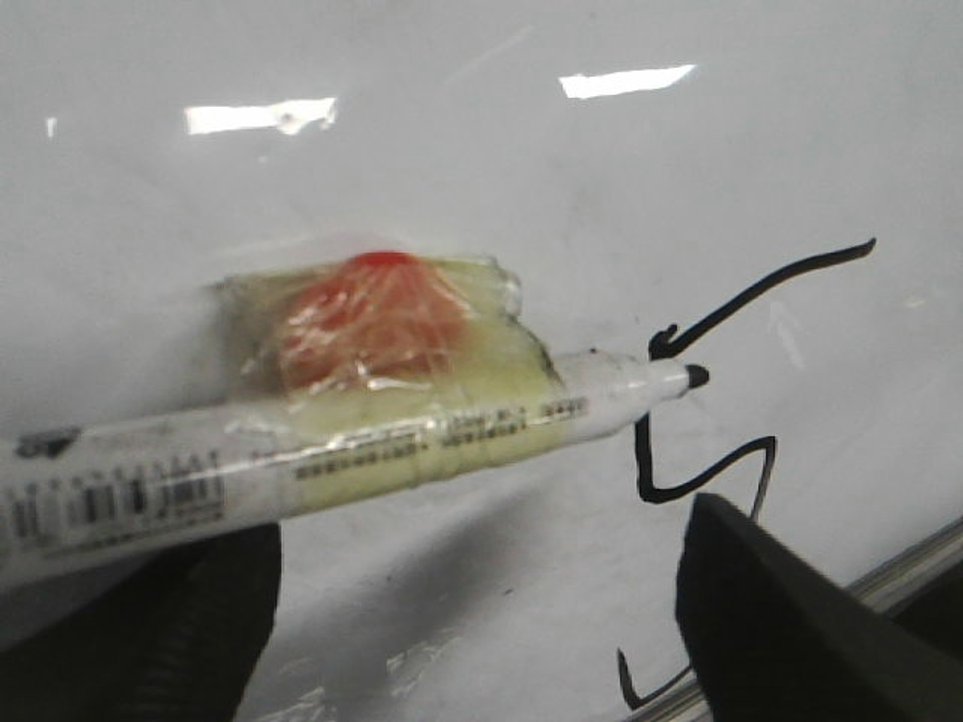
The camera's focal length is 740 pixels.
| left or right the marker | left |
